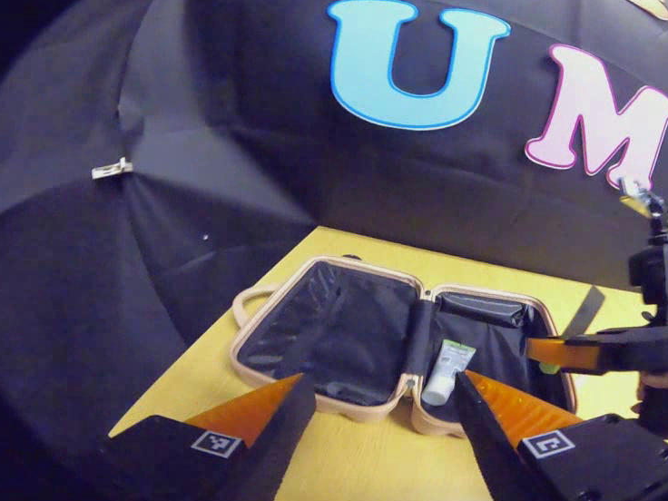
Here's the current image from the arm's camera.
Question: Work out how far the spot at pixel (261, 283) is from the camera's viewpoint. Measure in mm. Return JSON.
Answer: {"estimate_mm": 592}

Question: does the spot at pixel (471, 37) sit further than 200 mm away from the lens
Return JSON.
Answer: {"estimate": true}

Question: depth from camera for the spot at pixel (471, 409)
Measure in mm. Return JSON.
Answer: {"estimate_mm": 105}

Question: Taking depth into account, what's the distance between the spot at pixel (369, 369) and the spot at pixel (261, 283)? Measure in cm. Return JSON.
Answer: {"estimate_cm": 32.5}

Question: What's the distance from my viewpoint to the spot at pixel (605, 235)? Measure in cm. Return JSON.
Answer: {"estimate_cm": 45.1}

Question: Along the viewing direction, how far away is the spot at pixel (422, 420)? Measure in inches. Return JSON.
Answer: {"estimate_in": 10.8}

